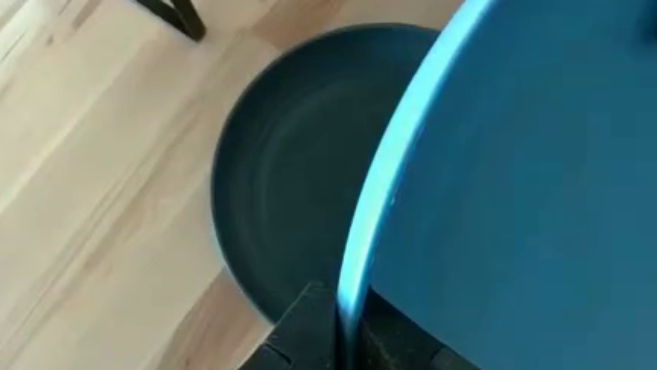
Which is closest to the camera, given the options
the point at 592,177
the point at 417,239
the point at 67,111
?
the point at 417,239

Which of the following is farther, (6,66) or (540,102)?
(6,66)

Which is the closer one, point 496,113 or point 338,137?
point 496,113

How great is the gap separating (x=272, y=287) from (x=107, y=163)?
0.14 m

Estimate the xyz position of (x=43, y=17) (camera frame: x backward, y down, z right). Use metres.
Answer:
(-0.331, -0.114, -0.195)

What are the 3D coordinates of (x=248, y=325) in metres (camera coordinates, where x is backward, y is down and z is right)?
(-0.285, 0.083, -0.048)

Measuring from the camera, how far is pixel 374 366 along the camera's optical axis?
0.07 meters

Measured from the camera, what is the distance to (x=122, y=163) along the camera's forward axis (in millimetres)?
308

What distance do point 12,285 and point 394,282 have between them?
0.28 m

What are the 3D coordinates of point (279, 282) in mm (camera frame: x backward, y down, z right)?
(-274, 55, -28)

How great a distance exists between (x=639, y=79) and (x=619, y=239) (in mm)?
47

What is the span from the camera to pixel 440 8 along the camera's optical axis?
1.109 feet

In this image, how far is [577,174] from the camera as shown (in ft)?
0.44

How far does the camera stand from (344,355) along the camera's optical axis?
89mm

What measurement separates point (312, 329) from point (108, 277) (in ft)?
0.83

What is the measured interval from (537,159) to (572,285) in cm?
4.5

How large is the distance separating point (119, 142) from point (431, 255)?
25.5cm

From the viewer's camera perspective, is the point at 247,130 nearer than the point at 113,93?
Yes

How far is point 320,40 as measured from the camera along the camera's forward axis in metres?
0.30

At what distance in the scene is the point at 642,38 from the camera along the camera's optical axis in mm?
128

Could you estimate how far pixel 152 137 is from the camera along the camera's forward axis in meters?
0.31

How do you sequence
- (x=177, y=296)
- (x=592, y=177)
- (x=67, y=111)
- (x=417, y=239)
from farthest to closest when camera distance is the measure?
(x=67, y=111)
(x=177, y=296)
(x=592, y=177)
(x=417, y=239)

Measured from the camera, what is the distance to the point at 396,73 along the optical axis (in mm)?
316
